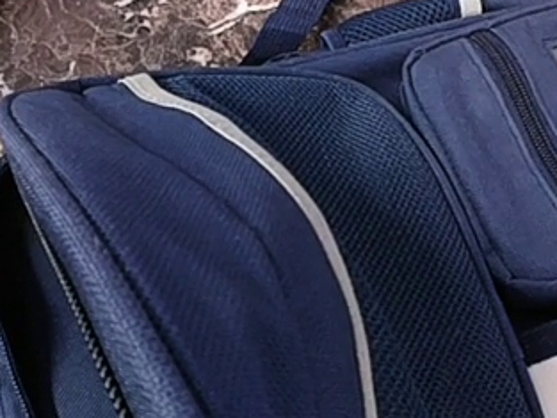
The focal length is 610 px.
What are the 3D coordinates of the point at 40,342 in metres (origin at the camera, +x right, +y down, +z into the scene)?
(-0.071, 0.038, 0.168)

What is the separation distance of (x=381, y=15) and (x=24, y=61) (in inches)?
9.10

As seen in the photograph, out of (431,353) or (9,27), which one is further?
(9,27)

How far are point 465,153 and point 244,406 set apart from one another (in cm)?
15.0

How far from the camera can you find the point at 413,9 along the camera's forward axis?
0.272 m

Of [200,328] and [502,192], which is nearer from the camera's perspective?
[200,328]

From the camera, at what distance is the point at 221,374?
0.273ft

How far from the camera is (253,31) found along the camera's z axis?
352mm

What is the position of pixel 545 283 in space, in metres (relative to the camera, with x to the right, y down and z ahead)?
(0.086, 0.023, 0.182)

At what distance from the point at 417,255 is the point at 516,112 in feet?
0.270

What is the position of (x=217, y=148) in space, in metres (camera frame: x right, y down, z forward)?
(-0.015, -0.015, 0.149)

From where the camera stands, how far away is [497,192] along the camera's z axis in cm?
19.8

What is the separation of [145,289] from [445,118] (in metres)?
0.157

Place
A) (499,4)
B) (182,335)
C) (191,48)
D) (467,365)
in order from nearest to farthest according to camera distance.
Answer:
(182,335) → (467,365) → (499,4) → (191,48)

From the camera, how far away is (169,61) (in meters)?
0.349

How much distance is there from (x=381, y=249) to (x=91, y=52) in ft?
0.866

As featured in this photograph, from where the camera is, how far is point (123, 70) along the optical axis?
350mm

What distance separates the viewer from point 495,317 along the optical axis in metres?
0.159

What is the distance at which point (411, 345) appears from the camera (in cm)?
15.2

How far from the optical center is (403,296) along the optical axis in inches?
6.33

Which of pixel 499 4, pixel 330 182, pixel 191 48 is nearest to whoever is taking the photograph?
pixel 330 182

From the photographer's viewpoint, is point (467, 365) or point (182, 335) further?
point (467, 365)

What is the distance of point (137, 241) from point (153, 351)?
0.021 metres
